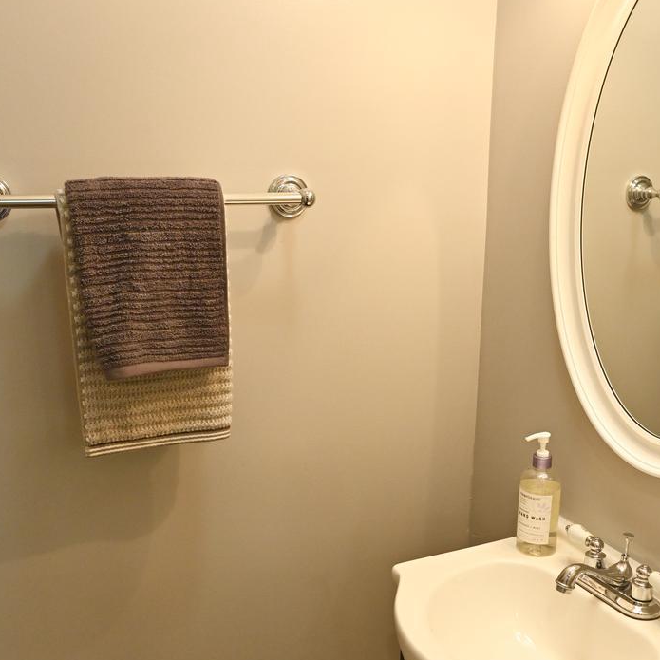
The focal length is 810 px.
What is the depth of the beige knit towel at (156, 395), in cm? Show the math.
Edges: (63, 193), (90, 457)
Real size ~ 40.3 cm
Size in pixels = sqrt((90 - 63)**2 + (457 - 193)**2) = 265 px
Depth = focal length * real size / size in pixels = 810 * 40.3 / 265 = 123.2 cm
